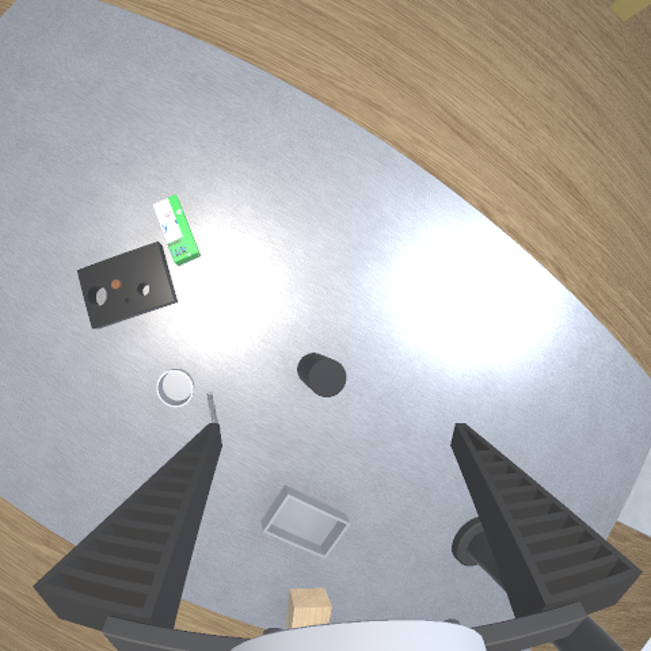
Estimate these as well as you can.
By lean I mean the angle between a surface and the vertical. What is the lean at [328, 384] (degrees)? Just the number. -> 90
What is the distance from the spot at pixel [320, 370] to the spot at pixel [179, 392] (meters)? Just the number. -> 0.18
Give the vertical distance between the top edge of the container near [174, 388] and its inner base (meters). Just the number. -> 0.02
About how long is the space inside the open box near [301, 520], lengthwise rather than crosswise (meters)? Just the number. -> 0.09
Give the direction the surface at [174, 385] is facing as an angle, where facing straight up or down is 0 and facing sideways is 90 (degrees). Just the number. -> 0
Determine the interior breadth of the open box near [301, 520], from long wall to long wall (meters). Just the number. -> 0.06
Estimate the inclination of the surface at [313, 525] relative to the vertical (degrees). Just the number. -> 90
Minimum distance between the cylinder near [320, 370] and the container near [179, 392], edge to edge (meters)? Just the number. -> 0.13
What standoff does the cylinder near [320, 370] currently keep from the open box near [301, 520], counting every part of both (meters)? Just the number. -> 0.14
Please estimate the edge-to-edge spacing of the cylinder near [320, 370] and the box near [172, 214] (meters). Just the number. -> 0.18
